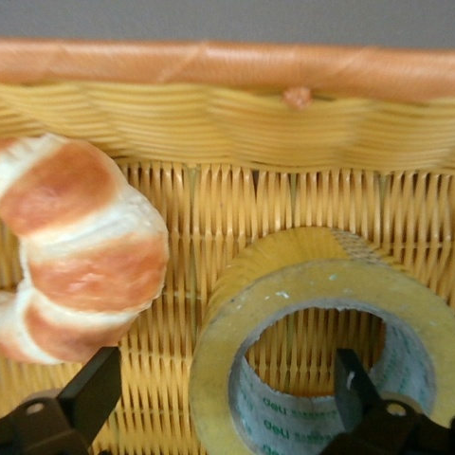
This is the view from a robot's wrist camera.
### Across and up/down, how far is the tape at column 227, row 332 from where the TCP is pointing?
right: 0.2 cm; up: 2.8 cm

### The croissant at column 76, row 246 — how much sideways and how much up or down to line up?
left: 5.2 cm; up: 5.9 cm

